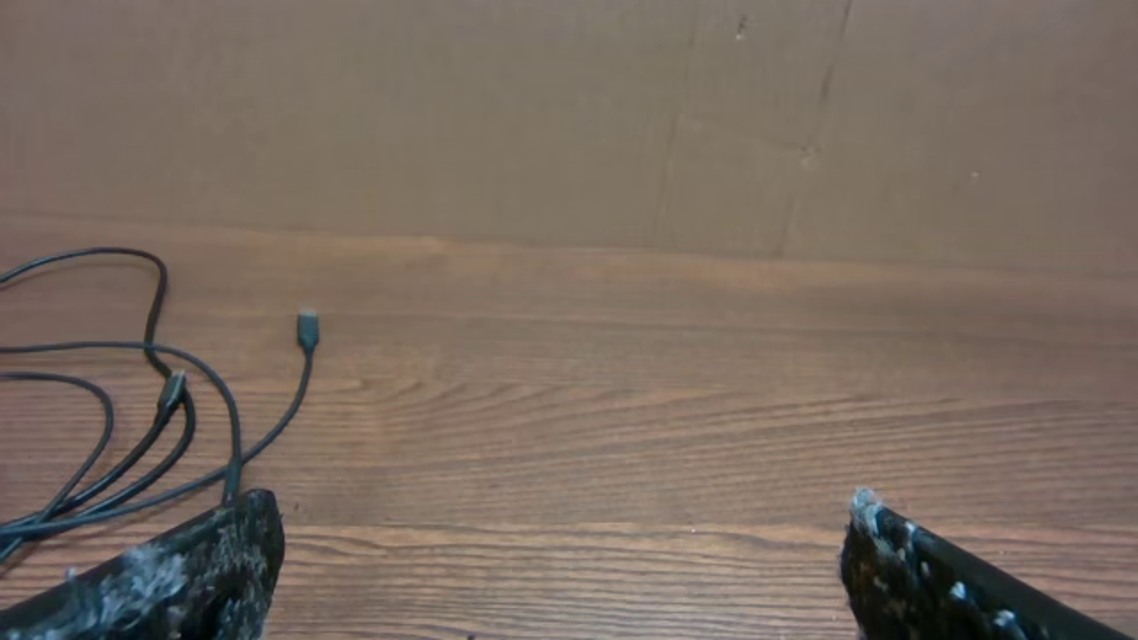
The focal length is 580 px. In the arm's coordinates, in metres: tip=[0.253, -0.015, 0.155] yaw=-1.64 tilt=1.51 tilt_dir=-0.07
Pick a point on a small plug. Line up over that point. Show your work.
Small plug: at (306, 320)
Where the gripper would land: below the image
Error right in the image ≈ -0.179 m
Error up in the image ≈ 0.296 m
Image right, in the arm's axes = (cos(yaw), sin(yaw)) = (cos(-1.64), sin(-1.64)) = (-0.069, -0.998)
Image up, in the arm's axes = (-sin(yaw), cos(yaw)) = (0.998, -0.069)
Move = error right × image right + error up × image up = -0.179 × (-0.069, -0.998) + 0.296 × (0.998, -0.069) = (0.308, 0.158) m
Goal = tip + move = (0.253, -0.015) + (0.308, 0.158) = (0.561, 0.143) m
Length of the move = √(0.308² + 0.158²) = 0.346 m
Lined up to begin with (within 0.02 m)? 0.346 ≥ 0.02, so no
